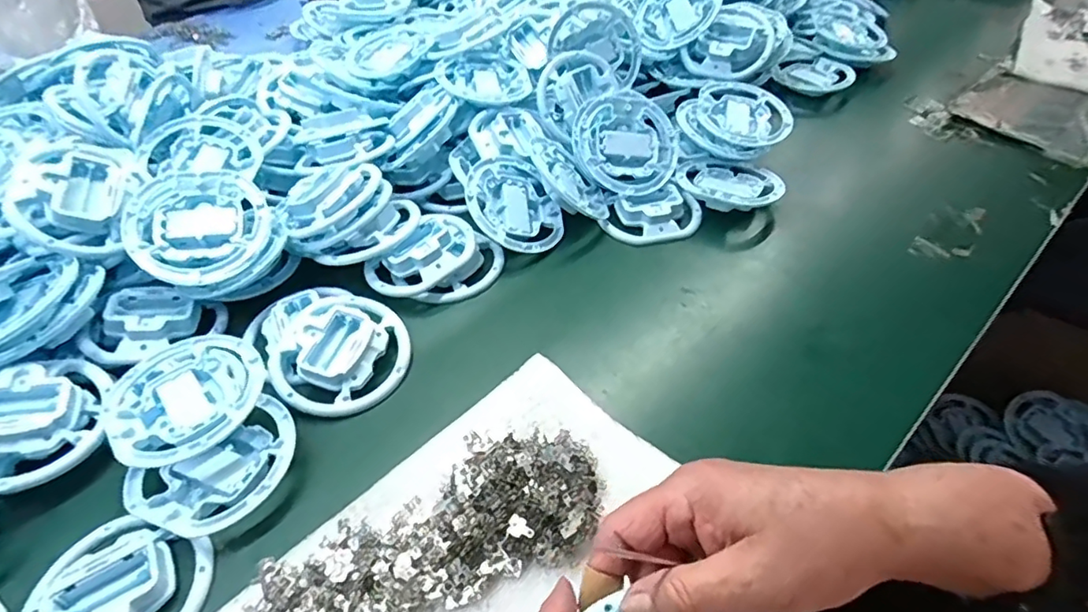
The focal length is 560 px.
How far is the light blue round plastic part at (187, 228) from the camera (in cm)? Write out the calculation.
Edge pixels: (119, 225), (275, 225)
True span: about 13.2 cm
Apparent span = 275 - 119 = 156 px
Depth = focal length * true span / apparent span = 560 * 13.2 / 156 = 47.4 cm
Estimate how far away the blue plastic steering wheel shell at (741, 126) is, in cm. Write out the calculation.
Edge pixels: (675, 121), (794, 121)
True span: about 12.7 cm
Apparent span = 794 - 675 = 119 px
Depth = focal length * true span / apparent span = 560 * 12.7 / 119 = 59.8 cm
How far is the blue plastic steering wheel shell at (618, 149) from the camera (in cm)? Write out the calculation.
Edge pixels: (572, 142), (678, 142)
True span: about 10.7 cm
Apparent span = 678 - 572 = 106 px
Depth = focal length * true span / apparent span = 560 * 10.7 / 106 = 56.5 cm
